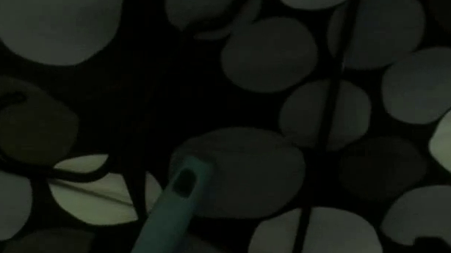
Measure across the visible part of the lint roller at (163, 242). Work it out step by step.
True size ≈ 2.8 cm
Opposite edges: (140, 232), (177, 249)
Size in pixels = √((177 - 140)² + (249 - 232)²) = 41 px
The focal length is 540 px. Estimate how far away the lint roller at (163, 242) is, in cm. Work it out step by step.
Distance from the camera = focal length · true size / size in pixels = 540 · 2.8 / 41 = 36.9 cm
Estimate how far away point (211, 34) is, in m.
0.350
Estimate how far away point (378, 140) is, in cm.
38.1
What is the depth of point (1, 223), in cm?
37.9
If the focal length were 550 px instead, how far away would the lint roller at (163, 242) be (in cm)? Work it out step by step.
Distance from the camera = focal length · true size / size in pixels = 550 · 2.8 / 41 = 37.6 cm
